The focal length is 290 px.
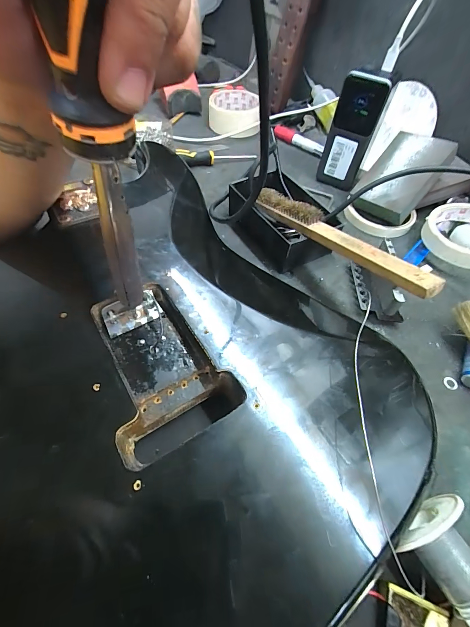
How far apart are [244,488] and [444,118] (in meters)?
0.508

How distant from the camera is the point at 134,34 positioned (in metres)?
0.087

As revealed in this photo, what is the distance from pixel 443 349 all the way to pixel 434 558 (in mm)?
176

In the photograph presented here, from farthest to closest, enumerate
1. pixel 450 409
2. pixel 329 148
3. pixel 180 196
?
1. pixel 329 148
2. pixel 180 196
3. pixel 450 409

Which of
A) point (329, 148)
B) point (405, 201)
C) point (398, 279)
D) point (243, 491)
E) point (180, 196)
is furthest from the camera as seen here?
point (329, 148)

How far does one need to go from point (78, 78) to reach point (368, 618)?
0.301 meters

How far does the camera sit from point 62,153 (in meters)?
0.194

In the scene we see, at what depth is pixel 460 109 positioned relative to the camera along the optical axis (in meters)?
0.376

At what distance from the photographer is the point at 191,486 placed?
15.9cm

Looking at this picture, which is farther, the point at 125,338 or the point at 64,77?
the point at 125,338

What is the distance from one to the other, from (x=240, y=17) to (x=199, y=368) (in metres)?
0.787

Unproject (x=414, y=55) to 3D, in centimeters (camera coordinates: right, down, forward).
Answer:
(24.5, -35.2, 39.8)

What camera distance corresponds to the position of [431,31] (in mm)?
373

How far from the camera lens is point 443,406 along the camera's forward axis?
24.7 cm

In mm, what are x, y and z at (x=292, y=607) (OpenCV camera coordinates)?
(27, 137, 136)

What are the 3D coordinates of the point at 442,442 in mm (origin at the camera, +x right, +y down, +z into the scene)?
(165, 102, 232)

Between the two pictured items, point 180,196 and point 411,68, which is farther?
point 411,68

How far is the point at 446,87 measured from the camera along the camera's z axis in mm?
384

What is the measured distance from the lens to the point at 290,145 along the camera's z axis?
0.486m

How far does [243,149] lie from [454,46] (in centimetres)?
28.8

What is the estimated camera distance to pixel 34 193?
227mm

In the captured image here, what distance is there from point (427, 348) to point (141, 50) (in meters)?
0.305

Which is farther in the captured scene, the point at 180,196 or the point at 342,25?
the point at 342,25
